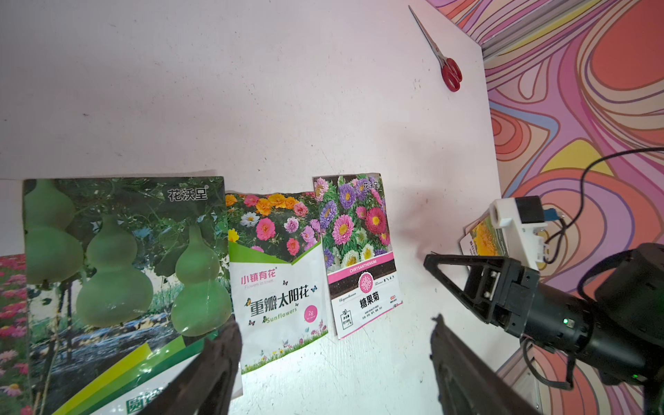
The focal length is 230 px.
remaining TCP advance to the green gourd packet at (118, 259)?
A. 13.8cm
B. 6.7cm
B
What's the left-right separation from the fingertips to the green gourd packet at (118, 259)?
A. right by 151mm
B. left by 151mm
B
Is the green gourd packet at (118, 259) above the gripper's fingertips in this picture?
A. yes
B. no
A
